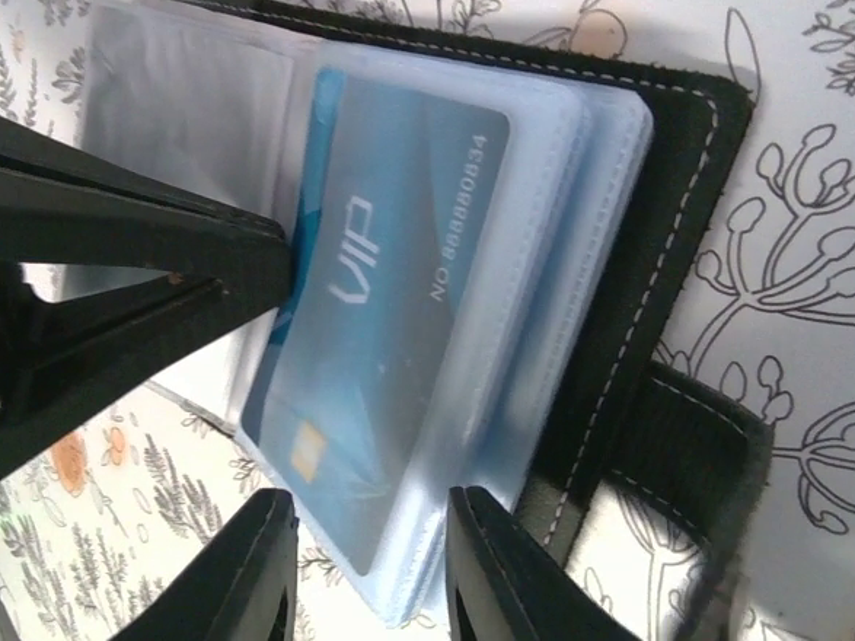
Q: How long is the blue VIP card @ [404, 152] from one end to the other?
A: About 0.087 metres
